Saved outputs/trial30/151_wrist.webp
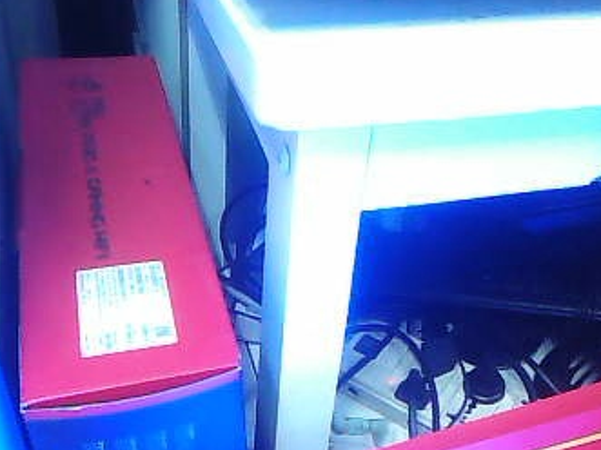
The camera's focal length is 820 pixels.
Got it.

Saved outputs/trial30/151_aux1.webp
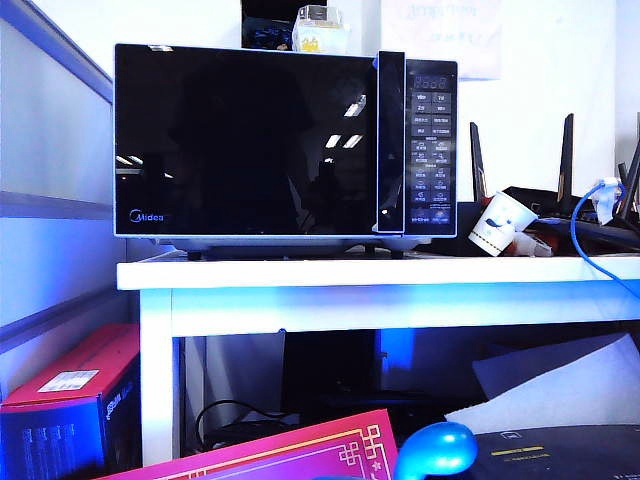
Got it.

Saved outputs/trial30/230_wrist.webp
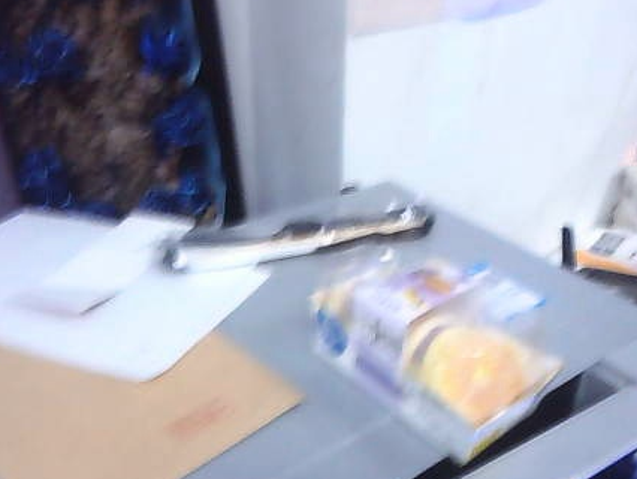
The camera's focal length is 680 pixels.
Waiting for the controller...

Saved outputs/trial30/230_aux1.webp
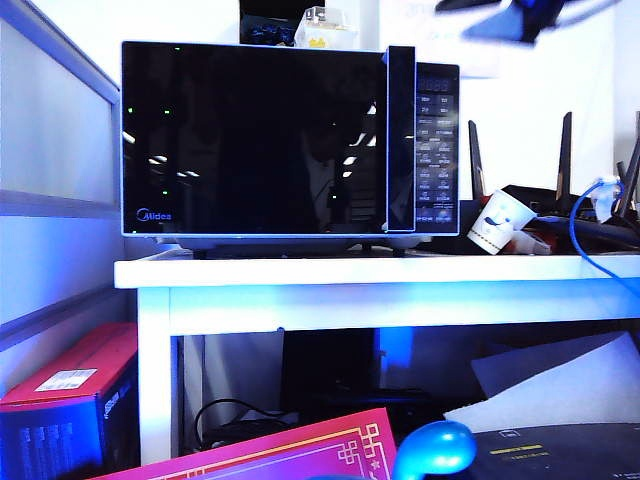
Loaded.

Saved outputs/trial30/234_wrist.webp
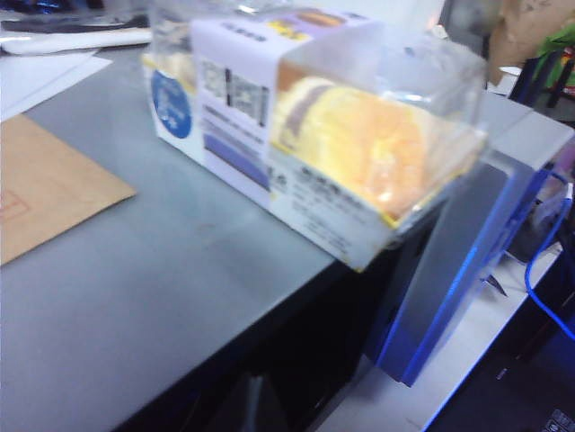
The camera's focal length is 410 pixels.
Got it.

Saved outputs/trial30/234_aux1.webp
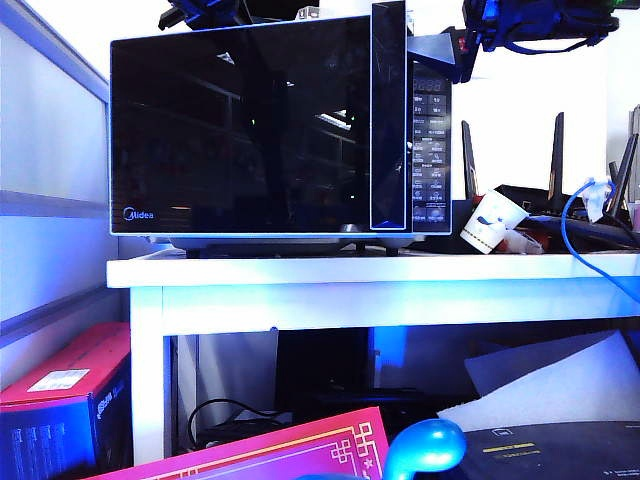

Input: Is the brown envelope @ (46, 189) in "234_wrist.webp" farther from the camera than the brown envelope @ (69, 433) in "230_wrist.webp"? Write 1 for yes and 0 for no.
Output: 0
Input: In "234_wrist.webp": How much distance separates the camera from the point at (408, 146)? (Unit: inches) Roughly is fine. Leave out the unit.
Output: 6
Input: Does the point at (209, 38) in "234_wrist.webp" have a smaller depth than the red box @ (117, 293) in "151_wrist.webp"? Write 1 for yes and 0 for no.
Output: 1
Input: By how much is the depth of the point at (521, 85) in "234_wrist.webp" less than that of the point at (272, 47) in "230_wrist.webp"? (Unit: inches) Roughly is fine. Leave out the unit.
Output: 11
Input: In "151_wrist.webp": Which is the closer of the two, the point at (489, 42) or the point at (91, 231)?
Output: point at (489, 42)
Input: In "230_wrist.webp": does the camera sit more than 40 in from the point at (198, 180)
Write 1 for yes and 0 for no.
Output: 0
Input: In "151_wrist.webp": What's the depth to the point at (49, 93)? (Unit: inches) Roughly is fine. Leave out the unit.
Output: 25
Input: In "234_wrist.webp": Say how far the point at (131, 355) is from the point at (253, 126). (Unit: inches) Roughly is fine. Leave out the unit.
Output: 3
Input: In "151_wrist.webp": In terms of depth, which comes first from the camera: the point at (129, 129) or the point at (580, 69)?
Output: point at (580, 69)
